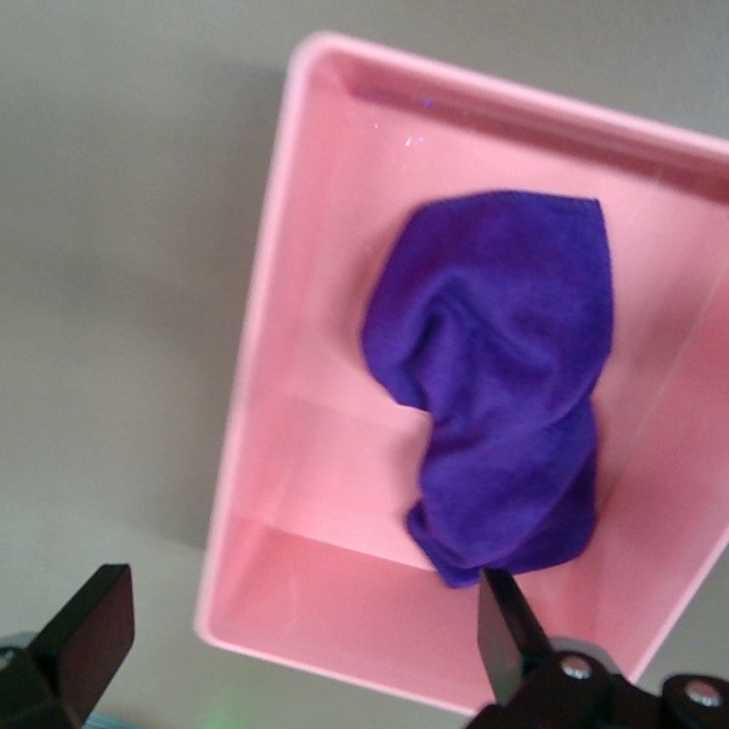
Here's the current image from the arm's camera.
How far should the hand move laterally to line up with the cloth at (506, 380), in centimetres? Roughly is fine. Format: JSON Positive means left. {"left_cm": -10}
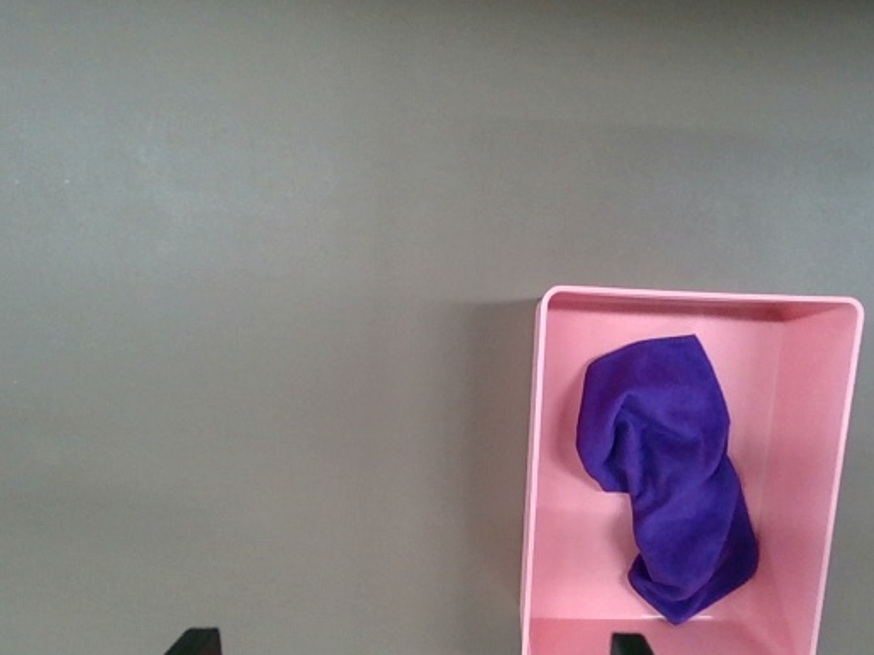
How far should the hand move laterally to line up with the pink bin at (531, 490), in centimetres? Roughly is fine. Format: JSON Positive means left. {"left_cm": -6}
